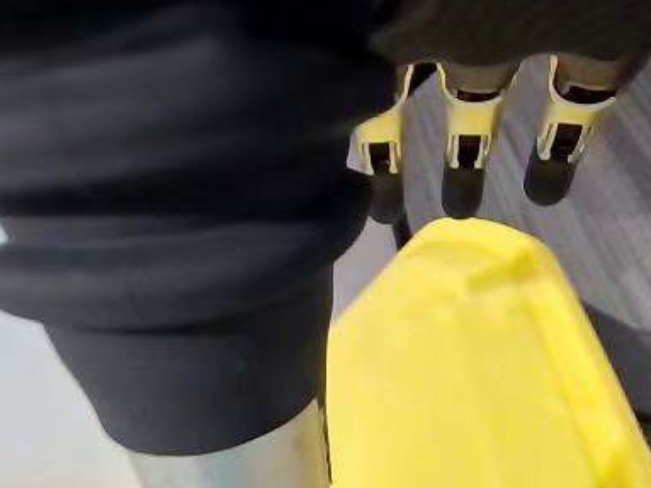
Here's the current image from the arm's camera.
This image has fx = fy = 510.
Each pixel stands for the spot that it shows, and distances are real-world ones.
Operator: Calculate the distance from the spot at pixel (631, 164) to the spot at pixel (459, 186). Reply in plain English.
Robot: Best guess: 64.5 centimeters.
Operator: how much further back is the spot at pixel (459, 186) compared to the spot at pixel (179, 482)
Reply in plain English.
Robot: 12.1 centimeters farther.
Operator: I'd like the distance from the camera to the spot at pixel (267, 424). Reply in plain English.
Robot: 5.8 centimeters, roughly.
